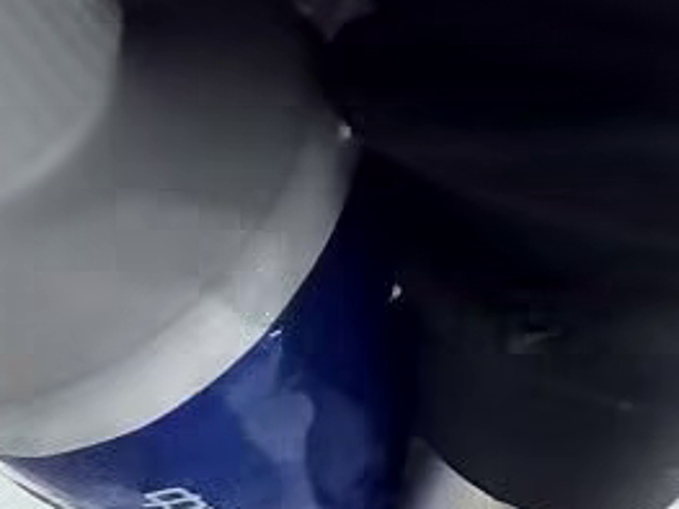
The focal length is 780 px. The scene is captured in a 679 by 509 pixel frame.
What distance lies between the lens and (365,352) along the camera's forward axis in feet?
0.271

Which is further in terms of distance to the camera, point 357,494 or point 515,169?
point 357,494

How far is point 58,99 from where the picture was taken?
69 millimetres

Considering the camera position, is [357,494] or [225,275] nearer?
[225,275]

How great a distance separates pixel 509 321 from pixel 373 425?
0.071ft

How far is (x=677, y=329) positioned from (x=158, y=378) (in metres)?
0.046

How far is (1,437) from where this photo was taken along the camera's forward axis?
0.252 ft

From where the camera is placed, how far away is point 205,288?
0.228 ft

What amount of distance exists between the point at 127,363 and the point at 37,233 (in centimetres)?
1.5

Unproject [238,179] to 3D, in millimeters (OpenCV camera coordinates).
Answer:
(-9, -6, 72)

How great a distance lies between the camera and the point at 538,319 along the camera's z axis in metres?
0.074

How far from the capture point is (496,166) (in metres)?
0.066

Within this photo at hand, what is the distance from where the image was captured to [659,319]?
2.85 inches

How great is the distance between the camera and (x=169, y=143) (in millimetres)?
72

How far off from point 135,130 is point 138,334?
18 millimetres

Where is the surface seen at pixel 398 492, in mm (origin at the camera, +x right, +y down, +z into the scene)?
(8, 29, 96)

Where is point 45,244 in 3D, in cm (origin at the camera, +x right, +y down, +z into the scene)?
(-2.7, -0.1, 7.2)

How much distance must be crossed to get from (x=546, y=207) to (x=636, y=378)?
2.1 cm

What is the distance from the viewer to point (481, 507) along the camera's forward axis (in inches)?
3.53
